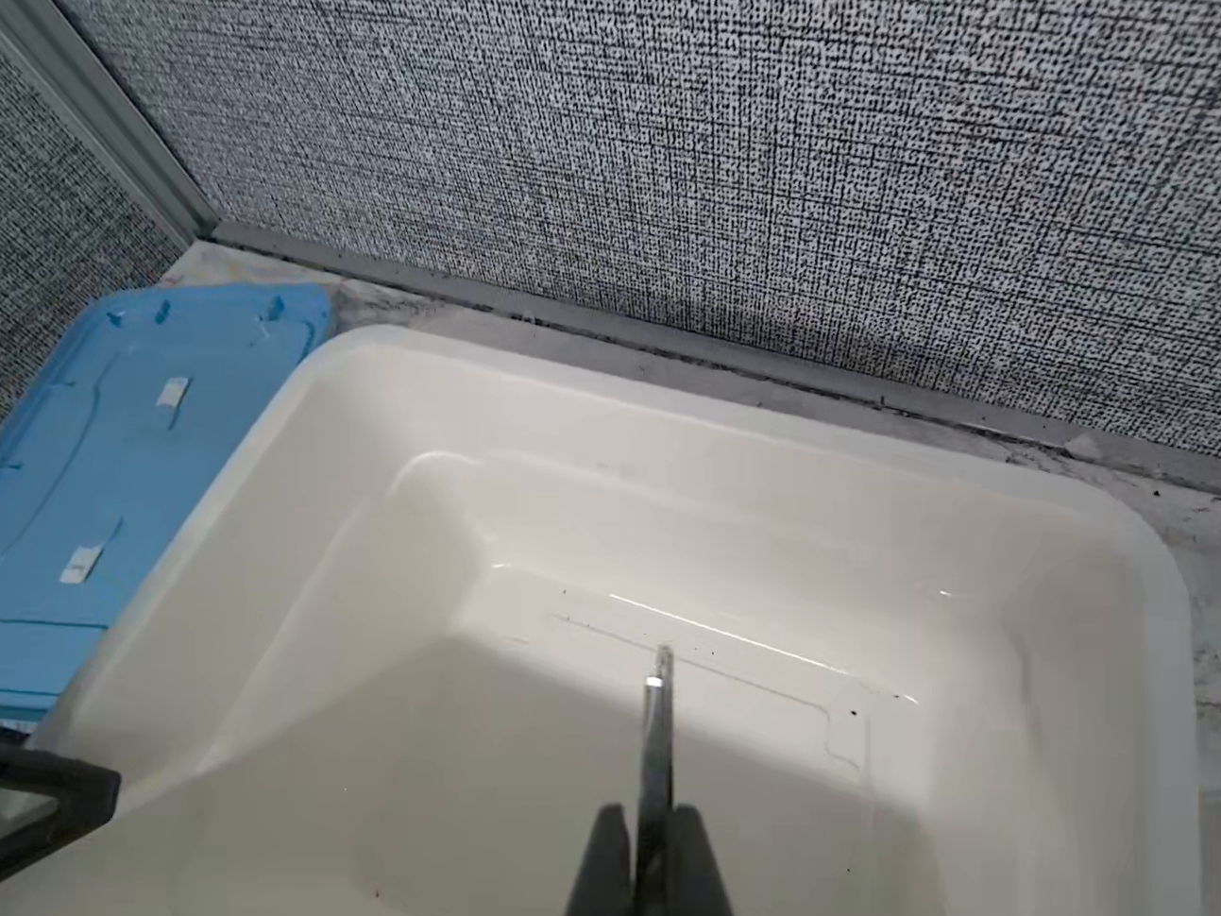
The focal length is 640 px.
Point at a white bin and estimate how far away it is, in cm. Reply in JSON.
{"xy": [355, 696], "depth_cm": 32.8}
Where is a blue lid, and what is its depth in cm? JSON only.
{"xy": [166, 369], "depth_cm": 52.1}
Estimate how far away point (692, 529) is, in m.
0.291
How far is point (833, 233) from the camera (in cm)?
39.7
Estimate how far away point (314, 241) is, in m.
0.617
